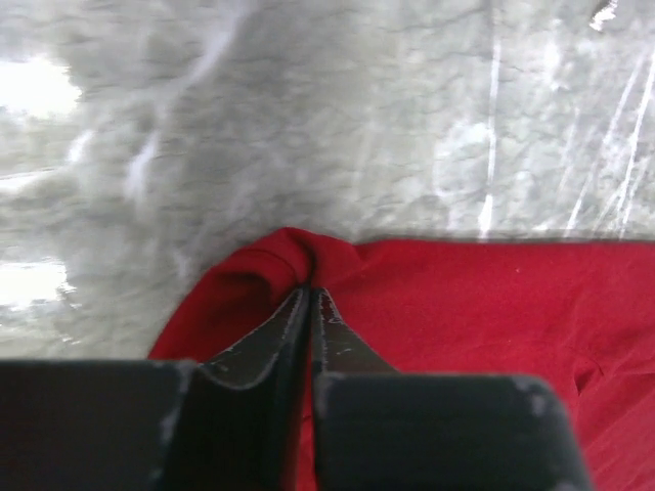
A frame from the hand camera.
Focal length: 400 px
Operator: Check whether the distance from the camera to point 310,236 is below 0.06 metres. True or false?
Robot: False
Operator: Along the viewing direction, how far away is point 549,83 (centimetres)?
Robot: Depth: 16.7 centimetres.
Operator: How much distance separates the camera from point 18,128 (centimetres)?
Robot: About 10.2 centimetres.
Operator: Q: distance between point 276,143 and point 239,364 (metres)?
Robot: ~0.078 metres
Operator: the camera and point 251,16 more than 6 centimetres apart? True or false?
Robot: True
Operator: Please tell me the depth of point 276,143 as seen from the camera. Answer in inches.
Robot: Roughly 5.1 inches from the viewpoint.
